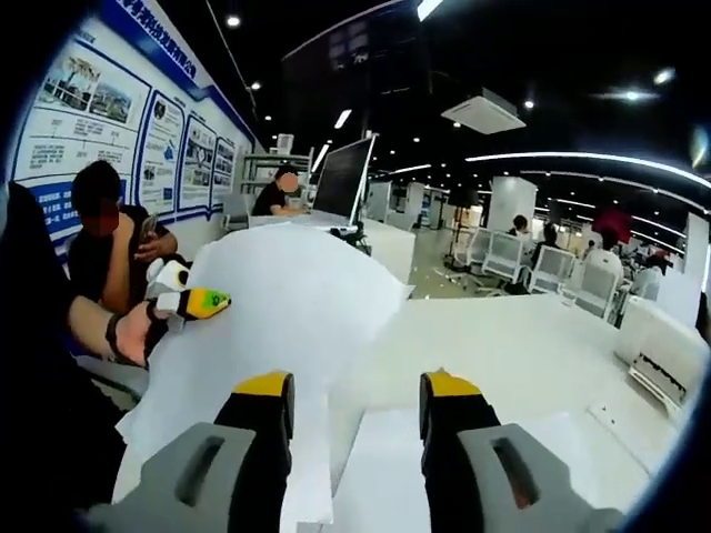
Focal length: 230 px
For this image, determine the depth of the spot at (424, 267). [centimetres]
~401 cm
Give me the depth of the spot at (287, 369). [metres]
~0.15 m
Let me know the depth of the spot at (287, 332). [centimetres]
~17 cm
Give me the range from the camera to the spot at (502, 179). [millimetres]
~4600 mm
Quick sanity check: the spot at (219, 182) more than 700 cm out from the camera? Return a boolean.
false
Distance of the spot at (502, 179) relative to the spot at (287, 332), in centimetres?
~616 cm
